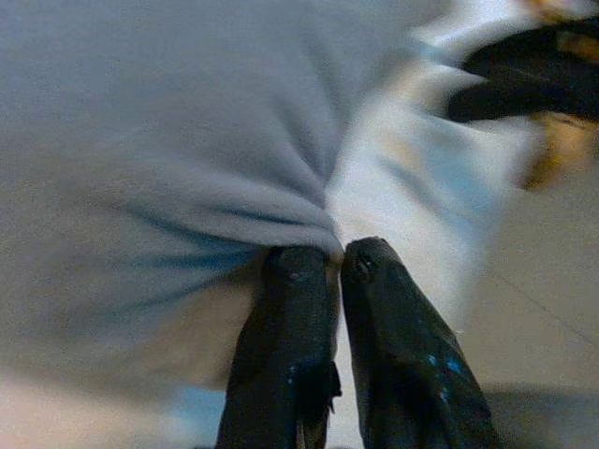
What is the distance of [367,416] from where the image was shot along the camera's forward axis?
0.07 m

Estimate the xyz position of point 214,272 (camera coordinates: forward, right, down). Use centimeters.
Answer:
(8.6, -1.9, 1.0)

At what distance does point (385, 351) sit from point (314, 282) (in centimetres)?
2.0

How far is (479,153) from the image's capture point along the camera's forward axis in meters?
0.28

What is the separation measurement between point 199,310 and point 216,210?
25mm

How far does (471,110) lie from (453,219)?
0.274ft

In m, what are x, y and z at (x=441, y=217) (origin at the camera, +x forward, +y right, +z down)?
(0.251, 0.092, -0.006)

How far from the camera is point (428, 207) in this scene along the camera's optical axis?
24.7 centimetres

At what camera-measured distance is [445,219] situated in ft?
0.83

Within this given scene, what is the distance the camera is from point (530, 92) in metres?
0.18

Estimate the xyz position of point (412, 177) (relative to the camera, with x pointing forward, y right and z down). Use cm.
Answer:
(24.5, 7.1, -3.1)

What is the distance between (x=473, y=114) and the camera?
19.5cm

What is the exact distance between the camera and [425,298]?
0.239 feet

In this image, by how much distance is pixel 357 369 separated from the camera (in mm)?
70

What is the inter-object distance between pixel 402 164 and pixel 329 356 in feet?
0.65

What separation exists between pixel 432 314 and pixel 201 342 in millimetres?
54

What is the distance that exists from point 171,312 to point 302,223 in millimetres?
36

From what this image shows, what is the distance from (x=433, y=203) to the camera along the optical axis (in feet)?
0.82
